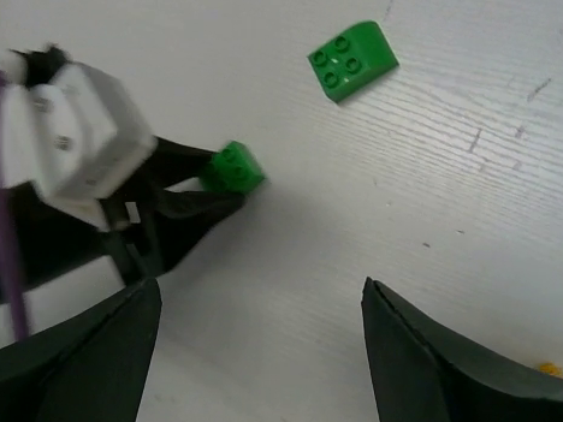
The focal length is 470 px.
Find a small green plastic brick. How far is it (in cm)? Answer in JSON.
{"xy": [354, 59], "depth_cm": 29.4}
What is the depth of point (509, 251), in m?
0.275
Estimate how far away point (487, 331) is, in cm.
28.1
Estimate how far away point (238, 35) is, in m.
0.352
